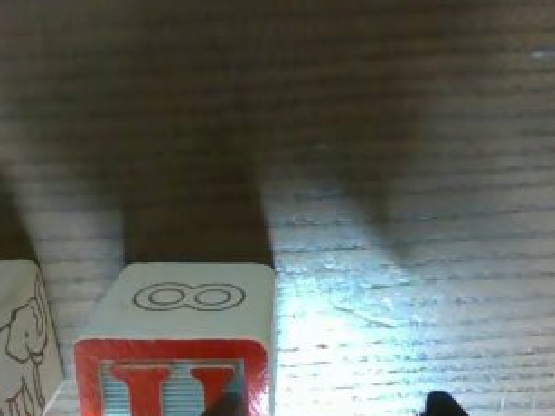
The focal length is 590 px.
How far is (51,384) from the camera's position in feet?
0.395

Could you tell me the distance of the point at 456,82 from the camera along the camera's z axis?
0.107m

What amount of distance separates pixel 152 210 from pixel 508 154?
0.070 meters

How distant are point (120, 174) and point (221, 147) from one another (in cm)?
2.0

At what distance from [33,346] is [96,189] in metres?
0.032

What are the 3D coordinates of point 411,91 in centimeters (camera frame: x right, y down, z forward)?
(2.5, -2.2, 10.8)

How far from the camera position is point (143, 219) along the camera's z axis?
4.59 inches

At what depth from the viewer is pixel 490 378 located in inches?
4.95

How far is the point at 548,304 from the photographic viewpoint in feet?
0.393

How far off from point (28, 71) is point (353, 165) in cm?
6.1

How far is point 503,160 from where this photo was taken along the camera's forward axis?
0.111 meters

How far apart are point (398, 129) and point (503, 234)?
3.1 cm

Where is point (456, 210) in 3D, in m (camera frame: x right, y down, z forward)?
(0.036, 0.001, 0.114)

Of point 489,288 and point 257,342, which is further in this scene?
point 489,288

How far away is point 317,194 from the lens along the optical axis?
0.374ft

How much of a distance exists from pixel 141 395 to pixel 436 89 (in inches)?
2.91

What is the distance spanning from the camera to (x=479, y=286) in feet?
0.390

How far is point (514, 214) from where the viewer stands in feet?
0.374

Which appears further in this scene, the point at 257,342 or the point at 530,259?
the point at 530,259

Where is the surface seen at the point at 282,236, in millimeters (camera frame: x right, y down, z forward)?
(1, 6, 117)
